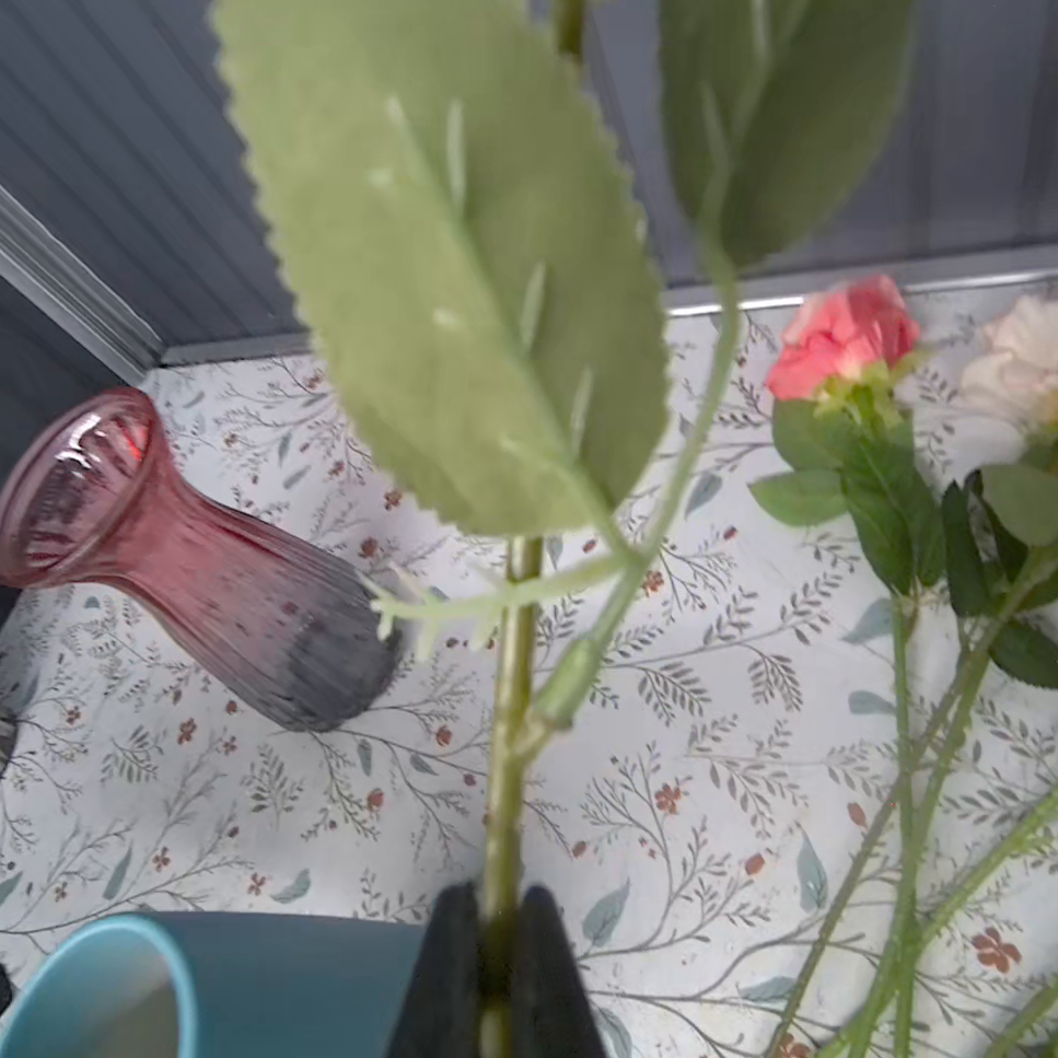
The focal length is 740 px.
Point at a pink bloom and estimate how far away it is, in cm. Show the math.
Position in the image: (855, 327)
Edges: (817, 295), (852, 379)
Apparent span = √((852 - 817)² + (379 - 295)²) = 91 px
Physical span ≈ 4.8 cm
Distance from the camera = focal length × physical span / apparent span = 740 × 4.8 / 91 = 39.0 cm
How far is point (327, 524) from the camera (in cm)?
56.3
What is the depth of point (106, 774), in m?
0.532
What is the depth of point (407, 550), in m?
0.515
